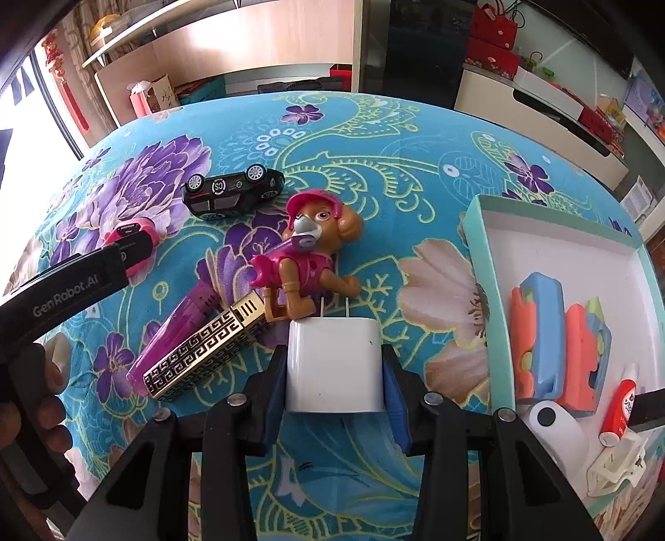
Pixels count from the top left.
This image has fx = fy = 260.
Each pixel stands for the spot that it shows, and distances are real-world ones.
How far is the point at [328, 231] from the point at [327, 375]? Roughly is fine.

7 cm

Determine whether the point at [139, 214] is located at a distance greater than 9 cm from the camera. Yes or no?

yes

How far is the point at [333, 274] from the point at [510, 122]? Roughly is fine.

135 cm

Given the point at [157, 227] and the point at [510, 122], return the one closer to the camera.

the point at [157, 227]

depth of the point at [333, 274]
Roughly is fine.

12 cm

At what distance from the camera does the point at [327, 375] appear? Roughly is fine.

10 cm

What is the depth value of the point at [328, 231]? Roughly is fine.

12 cm

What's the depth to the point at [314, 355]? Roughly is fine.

10 cm

